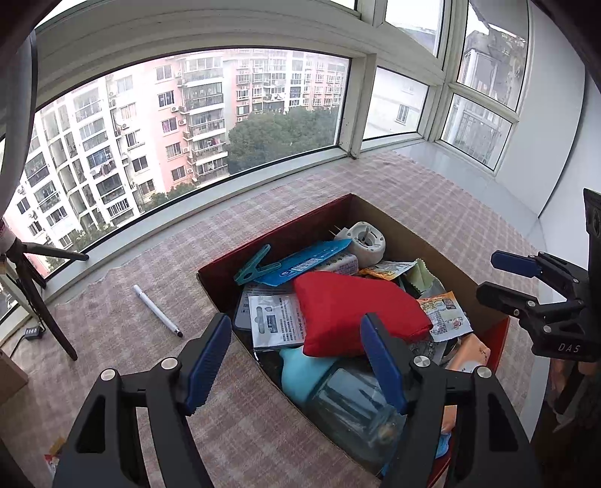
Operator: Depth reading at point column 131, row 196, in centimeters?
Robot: 33.5
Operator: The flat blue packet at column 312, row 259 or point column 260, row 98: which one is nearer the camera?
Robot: flat blue packet at column 312, row 259
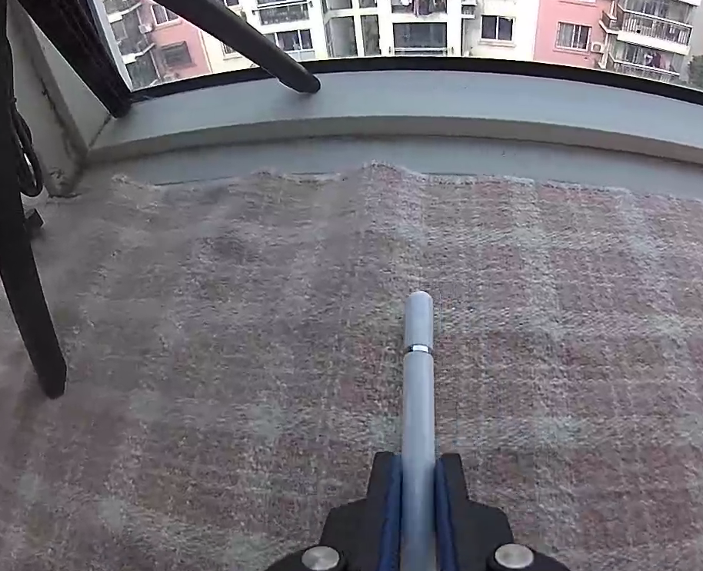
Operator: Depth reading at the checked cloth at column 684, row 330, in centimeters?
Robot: 13.7
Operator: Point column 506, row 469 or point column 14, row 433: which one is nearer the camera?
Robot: point column 506, row 469
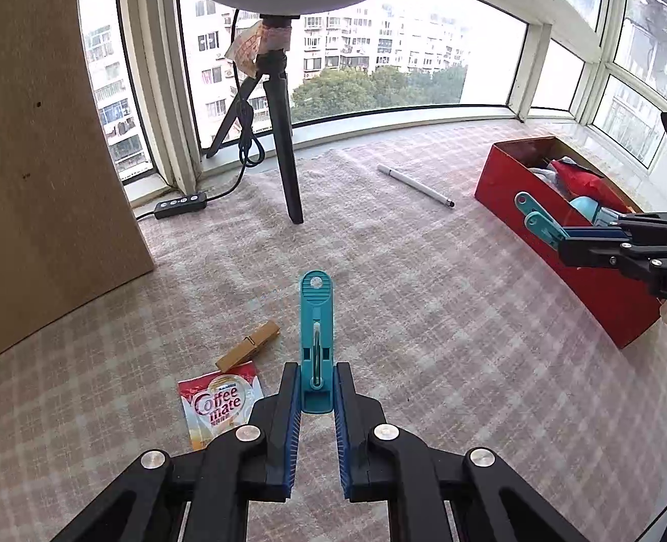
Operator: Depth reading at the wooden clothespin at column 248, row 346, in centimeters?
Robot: 23.0
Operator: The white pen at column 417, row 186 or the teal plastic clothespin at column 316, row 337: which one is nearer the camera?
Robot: teal plastic clothespin
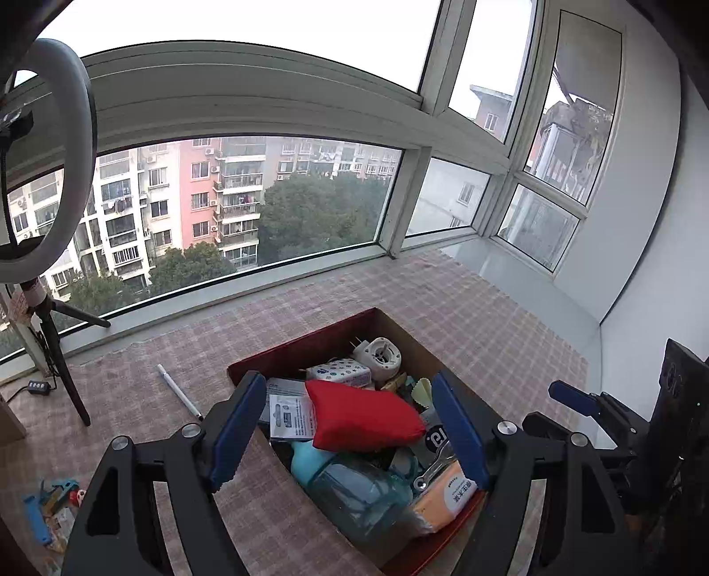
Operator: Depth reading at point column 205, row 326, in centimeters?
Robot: 43.3
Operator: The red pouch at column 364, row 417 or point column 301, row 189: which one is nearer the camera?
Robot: red pouch at column 364, row 417
